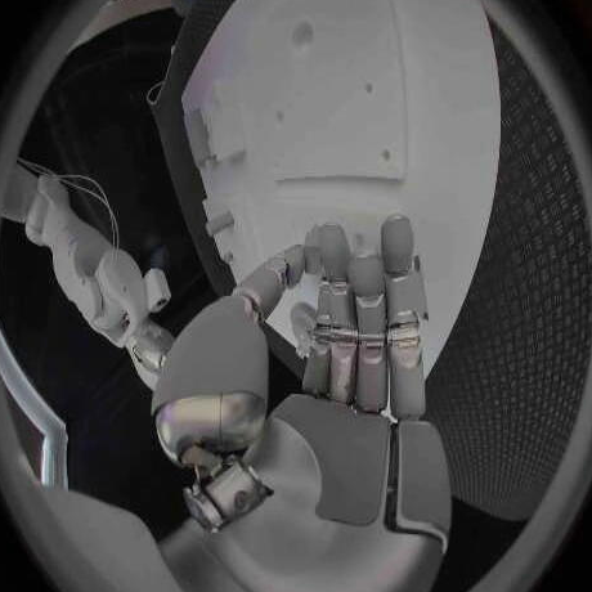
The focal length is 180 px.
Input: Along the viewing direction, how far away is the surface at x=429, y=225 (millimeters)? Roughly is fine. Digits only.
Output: 81
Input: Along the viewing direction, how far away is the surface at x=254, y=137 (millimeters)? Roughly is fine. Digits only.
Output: 138
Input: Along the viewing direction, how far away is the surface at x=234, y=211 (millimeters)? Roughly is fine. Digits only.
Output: 210
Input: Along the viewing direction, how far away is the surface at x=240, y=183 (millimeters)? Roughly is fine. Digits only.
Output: 189
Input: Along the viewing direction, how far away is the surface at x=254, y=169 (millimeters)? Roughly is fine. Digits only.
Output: 161
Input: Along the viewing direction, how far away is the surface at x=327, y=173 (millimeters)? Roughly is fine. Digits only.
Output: 104
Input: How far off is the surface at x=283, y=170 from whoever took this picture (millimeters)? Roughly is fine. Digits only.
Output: 129
